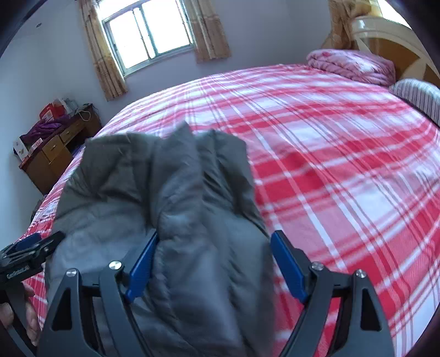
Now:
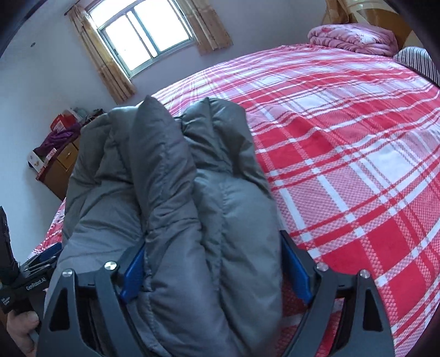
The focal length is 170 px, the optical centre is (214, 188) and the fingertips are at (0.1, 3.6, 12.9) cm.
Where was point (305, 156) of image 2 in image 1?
[297, 191]
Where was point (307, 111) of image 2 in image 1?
[302, 144]
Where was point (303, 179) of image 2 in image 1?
[295, 215]
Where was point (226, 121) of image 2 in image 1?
[230, 160]
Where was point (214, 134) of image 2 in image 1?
[219, 172]
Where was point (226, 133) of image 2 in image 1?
[229, 172]
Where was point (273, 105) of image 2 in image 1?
[270, 133]
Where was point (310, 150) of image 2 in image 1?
[303, 186]
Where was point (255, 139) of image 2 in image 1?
[252, 168]
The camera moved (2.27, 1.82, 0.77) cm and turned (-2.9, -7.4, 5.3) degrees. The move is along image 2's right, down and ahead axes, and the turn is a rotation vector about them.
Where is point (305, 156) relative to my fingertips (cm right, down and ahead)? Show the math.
Match in image 1: (297, 191)
Lens distortion: too large to triangulate
Depth ≈ 15.0 cm
Right of the camera ≈ 9.0 cm
Down from the camera ≈ -3.1 cm
From the fingertips = (right, down, depth) − fingertips = (9.0, -3.1, 15.0) − (0.1, 3.6, 12.9) = (8.9, -6.7, 2.1) cm
Between the fingers? no
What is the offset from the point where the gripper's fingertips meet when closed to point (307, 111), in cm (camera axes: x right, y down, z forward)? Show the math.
Match in image 1: (302, 144)
Lens distortion: too large to triangulate
Depth ≈ 19.5 cm
Right of the camera ≈ 13.0 cm
Down from the camera ≈ -10.8 cm
From the fingertips = (right, down, depth) − fingertips = (13.0, -10.8, 19.5) − (0.1, 3.6, 12.9) = (12.9, -14.4, 6.6) cm
Between the fingers? no
